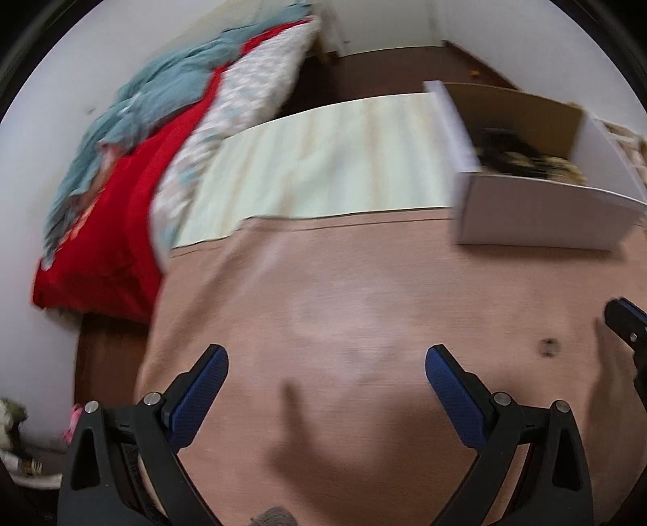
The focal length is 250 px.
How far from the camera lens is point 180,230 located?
0.27m

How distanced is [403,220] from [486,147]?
10.7 centimetres

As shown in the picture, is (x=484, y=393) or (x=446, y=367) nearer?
(x=484, y=393)

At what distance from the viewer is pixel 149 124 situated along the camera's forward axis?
0.41m

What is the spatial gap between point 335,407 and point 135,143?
738 millimetres

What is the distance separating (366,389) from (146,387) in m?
0.21

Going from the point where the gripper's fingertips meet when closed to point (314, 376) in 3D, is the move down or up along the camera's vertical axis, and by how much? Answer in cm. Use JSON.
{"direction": "down", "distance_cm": 3.1}

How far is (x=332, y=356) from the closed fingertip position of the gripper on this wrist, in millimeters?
30

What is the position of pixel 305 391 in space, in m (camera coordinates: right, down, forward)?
(-0.013, 0.076, 0.149)

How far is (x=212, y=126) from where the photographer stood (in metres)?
0.34

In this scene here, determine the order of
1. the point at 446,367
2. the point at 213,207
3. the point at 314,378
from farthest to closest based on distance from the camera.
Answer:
1. the point at 213,207
2. the point at 314,378
3. the point at 446,367

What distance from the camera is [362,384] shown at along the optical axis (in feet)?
0.47

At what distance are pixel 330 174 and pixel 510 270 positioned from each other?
173mm

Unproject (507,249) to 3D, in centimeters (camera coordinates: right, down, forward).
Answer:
(13.3, -1.9, 14.5)

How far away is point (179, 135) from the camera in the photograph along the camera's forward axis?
0.31 meters

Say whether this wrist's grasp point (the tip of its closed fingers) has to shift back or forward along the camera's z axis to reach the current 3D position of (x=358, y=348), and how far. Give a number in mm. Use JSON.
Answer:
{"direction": "forward", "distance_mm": 21}

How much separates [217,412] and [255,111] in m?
0.48

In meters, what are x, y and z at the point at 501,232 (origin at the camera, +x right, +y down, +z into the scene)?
(0.117, -0.028, 0.133)

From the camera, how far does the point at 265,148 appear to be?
284mm

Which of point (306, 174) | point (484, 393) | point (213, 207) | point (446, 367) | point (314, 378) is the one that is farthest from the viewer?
point (213, 207)

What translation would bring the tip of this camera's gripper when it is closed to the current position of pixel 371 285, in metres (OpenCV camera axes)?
(0.032, -0.027, 0.037)

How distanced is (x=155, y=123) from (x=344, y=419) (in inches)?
26.47

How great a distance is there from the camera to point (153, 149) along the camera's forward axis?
31.0 cm

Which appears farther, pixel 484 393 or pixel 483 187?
pixel 483 187

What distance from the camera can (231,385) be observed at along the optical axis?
16.4cm

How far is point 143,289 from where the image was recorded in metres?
0.33

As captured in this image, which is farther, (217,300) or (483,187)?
(217,300)
